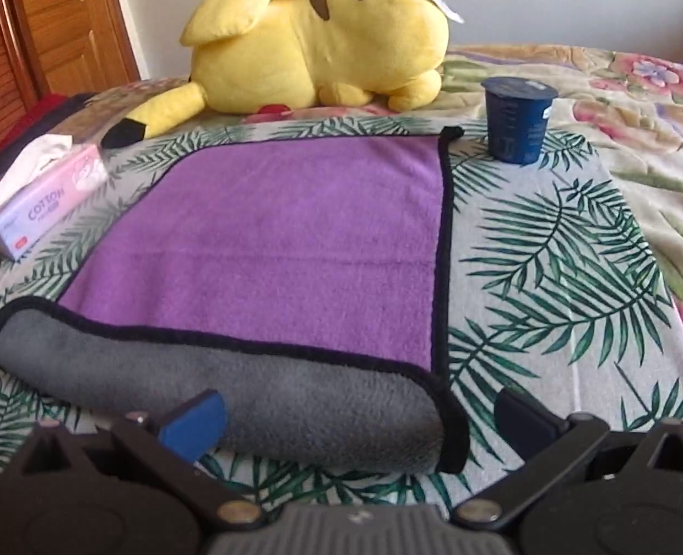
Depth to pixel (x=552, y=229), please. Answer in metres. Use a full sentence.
The camera is separated from pixel (x=552, y=229) by 0.250 meters.

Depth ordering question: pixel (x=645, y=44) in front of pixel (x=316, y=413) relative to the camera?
No

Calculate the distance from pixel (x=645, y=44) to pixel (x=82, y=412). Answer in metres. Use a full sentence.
The straight-line distance between pixel (x=645, y=44) and pixel (x=82, y=412) is 1.773 meters.

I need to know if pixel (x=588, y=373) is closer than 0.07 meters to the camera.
No

